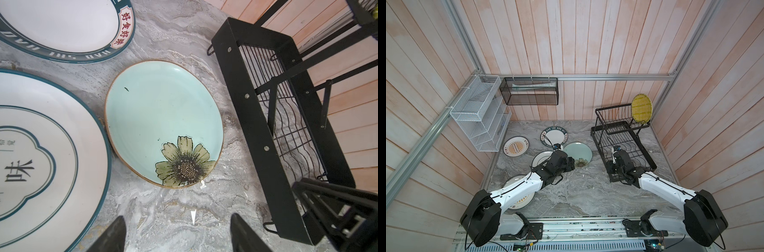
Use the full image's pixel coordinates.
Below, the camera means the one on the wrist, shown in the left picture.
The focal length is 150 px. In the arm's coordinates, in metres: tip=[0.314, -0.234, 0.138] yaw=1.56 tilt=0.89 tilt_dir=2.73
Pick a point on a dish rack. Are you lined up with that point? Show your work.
Dish rack: pixel (255, 120)
Spot straight below the gripper: (134, 208)
Offset right in the image ~ 0.193 m
Offset up in the image ~ 0.135 m
Image right, in the arm's axes = (cos(yaw), sin(yaw)) = (cos(1.56), sin(1.56)) = (0.011, 1.000)
Image up, in the arm's axes = (-sin(yaw), cos(yaw)) = (-1.000, 0.011)
Move = offset right * image right + offset up * image up = 0.193 * (0.011, 1.000) + 0.135 * (-1.000, 0.011) = (-0.133, 0.194) m
New position = tip + move = (0.314, -0.234) + (-0.133, 0.194) = (0.181, -0.040) m
Distance to move = sqrt((-0.133)**2 + 0.194**2) = 0.235 m
Lined up (within 0.02 m)? 0.235 >= 0.02, so no
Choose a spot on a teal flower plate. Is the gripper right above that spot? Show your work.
Teal flower plate: pixel (165, 115)
Spot straight below the gripper: (134, 208)
Offset right in the image ~ 0.037 m
Offset up in the image ~ 0.133 m
Image right, in the arm's axes = (cos(yaw), sin(yaw)) = (cos(1.56), sin(1.56)) = (0.011, 1.000)
Image up, in the arm's axes = (-sin(yaw), cos(yaw)) = (-1.000, 0.011)
Move = offset right * image right + offset up * image up = 0.037 * (0.011, 1.000) + 0.133 * (-1.000, 0.011) = (-0.133, 0.038) m
New position = tip + move = (0.314, -0.234) + (-0.133, 0.038) = (0.181, -0.196) m
Distance to move = sqrt((-0.133)**2 + 0.038**2) = 0.138 m
Lined up (within 0.02 m)? 0.138 >= 0.02, so no
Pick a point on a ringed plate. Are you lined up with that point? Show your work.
Ringed plate: pixel (26, 161)
Spot straight below the gripper: (134, 208)
Offset right in the image ~ -0.122 m
Offset up in the image ~ 0.049 m
Image right, in the arm's axes = (cos(yaw), sin(yaw)) = (cos(1.56), sin(1.56)) = (0.011, 1.000)
Image up, in the arm's axes = (-sin(yaw), cos(yaw)) = (-1.000, 0.011)
Move = offset right * image right + offset up * image up = -0.122 * (0.011, 1.000) + 0.049 * (-1.000, 0.011) = (-0.050, -0.121) m
New position = tip + move = (0.314, -0.234) + (-0.050, -0.121) = (0.264, -0.355) m
Distance to move = sqrt((-0.050)**2 + (-0.121)**2) = 0.131 m
Lined up (within 0.02 m)? 0.131 >= 0.02, so no
